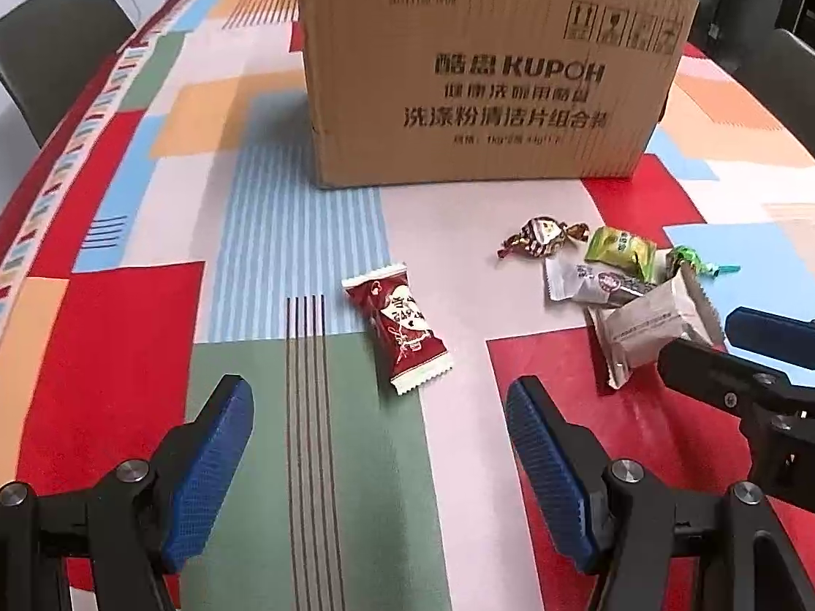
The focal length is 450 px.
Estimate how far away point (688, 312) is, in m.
0.172
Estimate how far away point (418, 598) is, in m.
0.137
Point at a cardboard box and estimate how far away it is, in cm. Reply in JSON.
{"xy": [463, 51], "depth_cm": 20.8}
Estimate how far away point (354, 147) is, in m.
0.252
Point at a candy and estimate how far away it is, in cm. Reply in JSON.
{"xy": [414, 351], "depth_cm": 19.1}
